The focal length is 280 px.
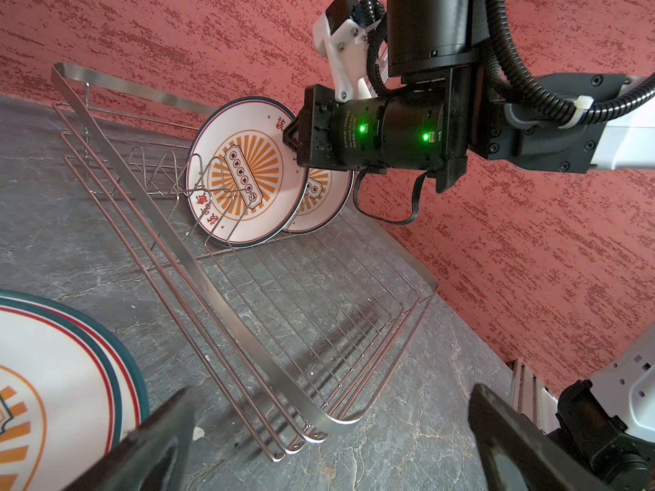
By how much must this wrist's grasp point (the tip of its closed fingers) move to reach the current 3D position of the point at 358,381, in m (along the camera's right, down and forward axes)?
(0.037, 0.105, 0.242)

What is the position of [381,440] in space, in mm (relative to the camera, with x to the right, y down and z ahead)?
(58, 195, 297)

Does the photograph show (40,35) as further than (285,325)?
Yes

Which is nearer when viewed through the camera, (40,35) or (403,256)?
(40,35)

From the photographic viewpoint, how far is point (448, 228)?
72.9cm

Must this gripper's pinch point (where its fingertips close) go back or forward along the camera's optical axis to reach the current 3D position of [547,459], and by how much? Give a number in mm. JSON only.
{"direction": "back", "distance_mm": 32}

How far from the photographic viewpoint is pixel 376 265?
602 millimetres

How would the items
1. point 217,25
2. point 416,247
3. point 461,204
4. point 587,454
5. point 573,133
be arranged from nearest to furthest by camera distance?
1. point 573,133
2. point 587,454
3. point 217,25
4. point 461,204
5. point 416,247

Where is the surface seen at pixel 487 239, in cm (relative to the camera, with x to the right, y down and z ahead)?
(39.5, -1.5, 67.6)

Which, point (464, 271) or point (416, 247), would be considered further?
point (416, 247)

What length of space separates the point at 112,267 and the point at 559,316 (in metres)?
0.805

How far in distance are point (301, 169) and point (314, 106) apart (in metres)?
0.094

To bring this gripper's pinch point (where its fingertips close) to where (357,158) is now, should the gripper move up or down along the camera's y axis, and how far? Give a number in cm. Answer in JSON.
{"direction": "up", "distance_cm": 12.3}

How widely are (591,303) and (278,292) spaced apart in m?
0.652

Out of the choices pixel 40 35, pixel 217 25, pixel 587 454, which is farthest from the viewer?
pixel 217 25

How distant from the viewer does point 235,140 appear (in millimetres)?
367

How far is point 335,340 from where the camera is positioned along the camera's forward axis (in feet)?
1.197

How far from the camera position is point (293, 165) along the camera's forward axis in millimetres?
337

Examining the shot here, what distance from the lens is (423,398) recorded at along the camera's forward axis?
38.0 cm

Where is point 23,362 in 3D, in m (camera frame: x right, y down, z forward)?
(-0.190, 0.068, 0.176)

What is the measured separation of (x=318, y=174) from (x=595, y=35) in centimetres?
62.6

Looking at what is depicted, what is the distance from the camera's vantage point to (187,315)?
0.917ft

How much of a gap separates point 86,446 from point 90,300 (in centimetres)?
12.0

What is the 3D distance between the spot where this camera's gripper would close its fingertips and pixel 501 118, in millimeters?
188

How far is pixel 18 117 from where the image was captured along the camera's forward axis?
350mm

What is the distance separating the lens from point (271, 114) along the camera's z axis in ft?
1.141

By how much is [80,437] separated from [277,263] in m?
0.273
